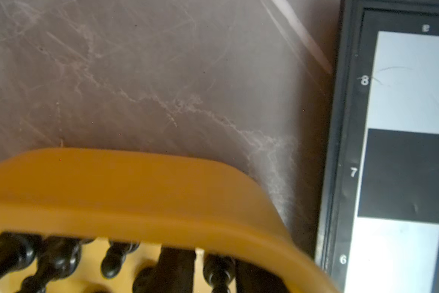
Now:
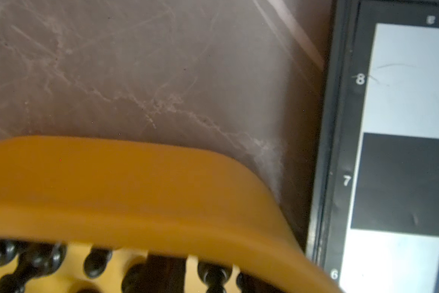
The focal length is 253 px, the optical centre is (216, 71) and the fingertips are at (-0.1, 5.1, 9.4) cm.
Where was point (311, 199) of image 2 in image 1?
[321, 189]
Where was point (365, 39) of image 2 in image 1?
[369, 45]
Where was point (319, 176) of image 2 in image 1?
[329, 167]
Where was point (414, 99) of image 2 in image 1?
[412, 98]
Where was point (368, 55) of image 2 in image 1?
[371, 59]
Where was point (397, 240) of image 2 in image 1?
[400, 227]
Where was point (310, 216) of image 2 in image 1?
[321, 204]
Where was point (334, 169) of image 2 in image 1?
[342, 162]
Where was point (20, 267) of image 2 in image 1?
[41, 269]
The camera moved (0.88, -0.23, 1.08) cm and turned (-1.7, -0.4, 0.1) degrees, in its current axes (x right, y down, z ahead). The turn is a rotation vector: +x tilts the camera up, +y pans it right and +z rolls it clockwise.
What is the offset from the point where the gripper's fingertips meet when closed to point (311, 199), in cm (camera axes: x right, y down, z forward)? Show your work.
In image 1: (321, 189)
Lens distortion: small
Corrected for the turn = (321, 189) rotated by (1.7, 0.4, -0.1) degrees = (322, 180)
Disparity in y = 180 - 199 = -19 px
Pixels from centre = 180 - 71 = 109 px
Depth = (focal length * move down - pixels from centre * move ahead) / disparity = (253 * (-0.23) - 109 * 1.08) / (-19) = (-58.19 - 117.72) / (-19) = -175.91 / (-19) = 9.3 cm
Right of the camera ~ 3.5 cm
Down from the camera ~ 4.4 cm
Offset = (right, down, depth) - fingertips = (3.5, 4.4, 9.3) - (-0.1, 5.1, 9.4) = (3.6, -0.7, -0.1) cm
If I closed now, would that point be between the fingertips? maybe
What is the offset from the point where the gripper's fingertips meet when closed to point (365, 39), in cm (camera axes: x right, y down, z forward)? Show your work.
In image 1: (369, 45)
Lens distortion: small
Corrected for the turn = (369, 45) rotated by (1.7, 0.4, -0.1) degrees = (372, 37)
Disparity in x = 372 - 365 = 7 px, too small to triangulate
Depth by eye ~ 8.7 cm
Right of the camera = (x - centre x) * depth / focal length = (365 - 216) * 8.7 / 253 = 5.1 cm
Down from the camera = (y - centre y) * depth / focal length = (39 - 71) * 8.7 / 253 = -1.1 cm
Offset = (right, down, depth) - fingertips = (5.1, -1.1, 8.7) - (-0.1, 5.1, 9.4) = (5.2, -6.2, -0.7) cm
If I closed now, would that point be between the fingertips? no
